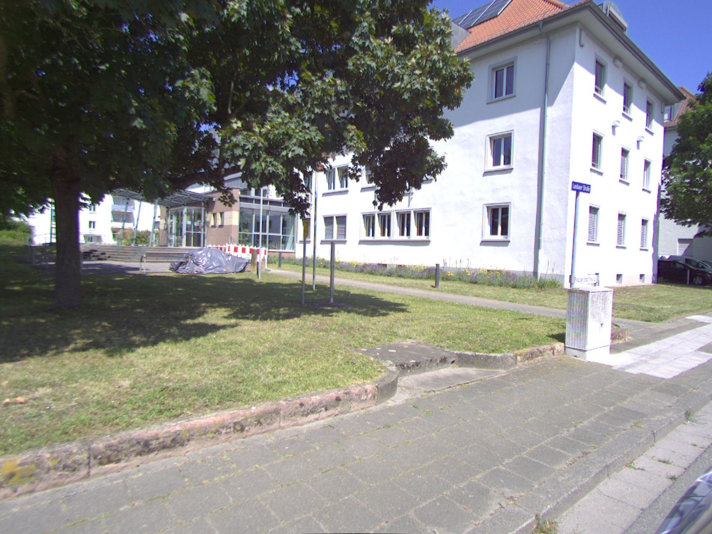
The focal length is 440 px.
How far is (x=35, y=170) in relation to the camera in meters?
8.35

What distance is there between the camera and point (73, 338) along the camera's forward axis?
5.73m

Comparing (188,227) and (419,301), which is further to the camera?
(188,227)

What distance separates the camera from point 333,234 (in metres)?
28.4

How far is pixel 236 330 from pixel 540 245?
15032 mm

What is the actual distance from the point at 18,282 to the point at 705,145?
2919cm

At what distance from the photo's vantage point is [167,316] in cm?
778

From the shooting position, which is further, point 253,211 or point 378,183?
point 253,211

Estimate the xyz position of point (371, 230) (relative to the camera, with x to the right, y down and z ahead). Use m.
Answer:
(0.92, -2.05, 25.93)

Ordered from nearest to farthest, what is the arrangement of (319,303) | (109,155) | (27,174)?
(109,155) → (27,174) → (319,303)

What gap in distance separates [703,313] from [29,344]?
50.8ft

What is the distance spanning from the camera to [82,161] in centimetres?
593

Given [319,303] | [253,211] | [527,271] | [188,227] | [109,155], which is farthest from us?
[188,227]

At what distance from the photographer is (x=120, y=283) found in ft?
43.8

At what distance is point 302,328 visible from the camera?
650 cm

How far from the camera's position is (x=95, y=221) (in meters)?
75.0

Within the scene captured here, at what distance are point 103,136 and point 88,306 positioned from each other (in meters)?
4.42

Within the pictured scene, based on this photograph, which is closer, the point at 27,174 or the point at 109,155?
the point at 109,155

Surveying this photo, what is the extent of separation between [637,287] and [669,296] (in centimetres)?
298

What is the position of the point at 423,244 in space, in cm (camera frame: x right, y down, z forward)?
(349, -112, 2266)

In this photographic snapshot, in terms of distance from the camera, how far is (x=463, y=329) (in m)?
6.86

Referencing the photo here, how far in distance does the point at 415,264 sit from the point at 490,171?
5918 millimetres

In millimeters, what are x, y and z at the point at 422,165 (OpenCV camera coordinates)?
(1194, -1759, 7910)
